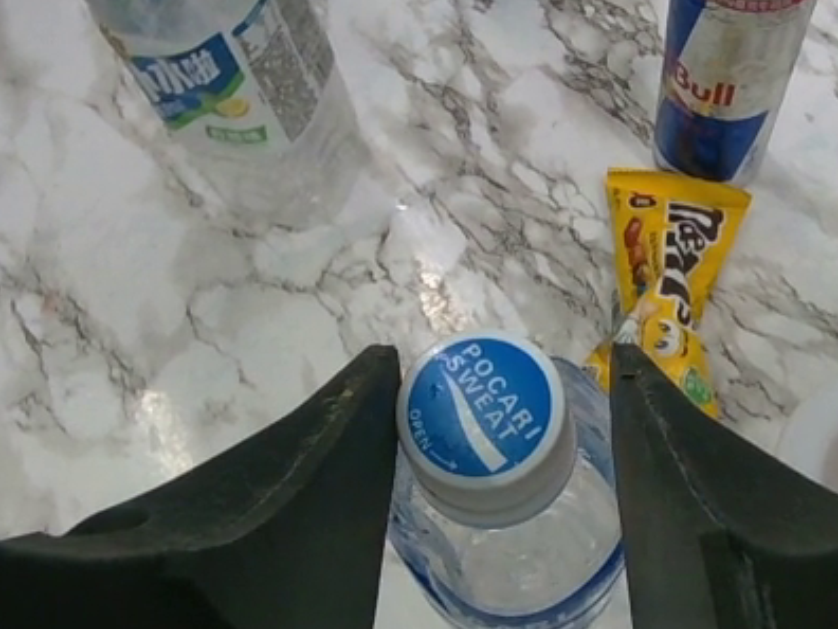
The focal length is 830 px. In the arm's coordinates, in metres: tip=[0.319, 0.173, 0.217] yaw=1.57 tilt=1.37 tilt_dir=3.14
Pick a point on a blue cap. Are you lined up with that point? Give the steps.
Blue cap: at (483, 418)
Spot straight below the gripper: (502, 366)
Error right in the image ≈ -0.002 m
Error up in the image ≈ -0.013 m
Image right, in the arm's axes = (cos(yaw), sin(yaw)) = (cos(1.57), sin(1.57)) = (0.001, 1.000)
Image up, in the arm's axes = (-sin(yaw), cos(yaw)) = (-1.000, 0.001)
Move = error right × image right + error up × image up = -0.002 × (0.001, 1.000) + (-0.013) × (-1.000, 0.001) = (0.013, -0.002) m
Goal = tip + move = (0.319, 0.173) + (0.013, -0.002) = (0.332, 0.171) m
Distance to move = √(0.013² + (-0.002)²) = 0.013 m
Lined up (within 0.02 m)? 0.013 < 0.02, so yes
